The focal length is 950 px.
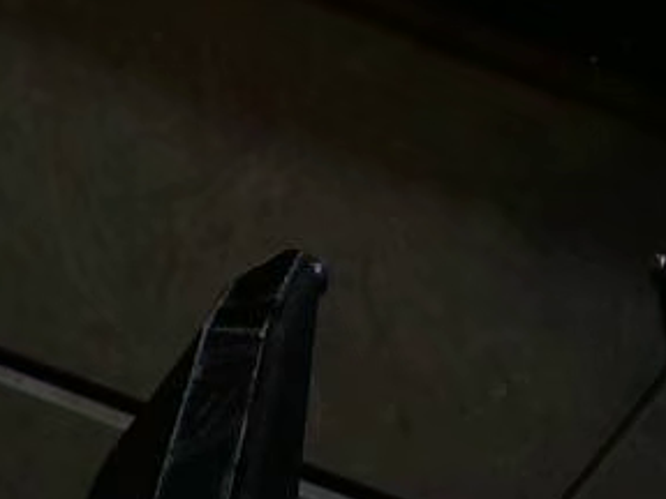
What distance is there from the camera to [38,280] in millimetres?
299

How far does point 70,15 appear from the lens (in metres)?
0.233

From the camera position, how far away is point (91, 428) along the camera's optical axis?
13.47 inches

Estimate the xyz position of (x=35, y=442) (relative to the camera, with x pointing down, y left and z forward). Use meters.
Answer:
(0.068, 0.106, 0.355)

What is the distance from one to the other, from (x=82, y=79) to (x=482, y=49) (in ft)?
0.340

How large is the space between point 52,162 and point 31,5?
0.157 ft

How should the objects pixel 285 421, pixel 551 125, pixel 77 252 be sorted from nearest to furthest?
pixel 285 421
pixel 551 125
pixel 77 252

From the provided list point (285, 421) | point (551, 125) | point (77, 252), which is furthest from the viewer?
point (77, 252)

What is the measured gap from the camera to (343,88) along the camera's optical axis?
8.92 inches

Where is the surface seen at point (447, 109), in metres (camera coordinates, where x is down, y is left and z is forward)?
(-0.034, -0.027, 0.223)

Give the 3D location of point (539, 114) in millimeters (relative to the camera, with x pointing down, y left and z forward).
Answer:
(-32, -49, 218)

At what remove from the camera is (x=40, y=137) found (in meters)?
0.261

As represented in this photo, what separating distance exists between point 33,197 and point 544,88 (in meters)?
0.149

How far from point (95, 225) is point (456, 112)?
4.48 inches

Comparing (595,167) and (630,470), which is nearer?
(595,167)

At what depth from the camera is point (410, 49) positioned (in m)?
0.215

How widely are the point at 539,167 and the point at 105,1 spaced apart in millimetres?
113

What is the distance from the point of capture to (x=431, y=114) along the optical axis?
0.225 m

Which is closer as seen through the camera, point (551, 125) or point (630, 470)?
point (551, 125)

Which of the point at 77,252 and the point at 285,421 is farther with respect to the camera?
the point at 77,252

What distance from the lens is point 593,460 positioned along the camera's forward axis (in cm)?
29.6

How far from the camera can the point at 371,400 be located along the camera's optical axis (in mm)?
296

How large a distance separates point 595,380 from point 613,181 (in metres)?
0.070
